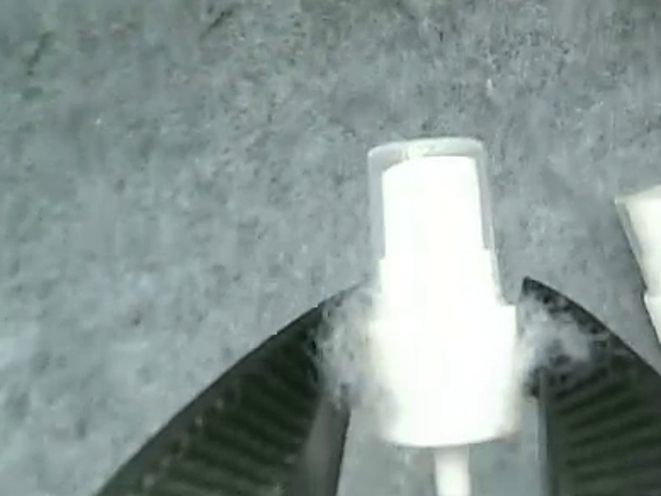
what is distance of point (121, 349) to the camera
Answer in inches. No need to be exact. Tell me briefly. The estimated depth of point (121, 349) from the camera is 7 in.
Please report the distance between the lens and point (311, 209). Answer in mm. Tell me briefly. Looking through the camera, point (311, 209) is about 179 mm away.
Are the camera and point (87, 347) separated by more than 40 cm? no
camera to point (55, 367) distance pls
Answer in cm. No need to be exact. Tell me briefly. Point (55, 367) has a depth from the camera of 19 cm.
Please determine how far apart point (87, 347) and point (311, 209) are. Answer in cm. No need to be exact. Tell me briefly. Taking depth into account, point (87, 347) and point (311, 209) are 6 cm apart.
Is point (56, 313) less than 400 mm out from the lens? yes
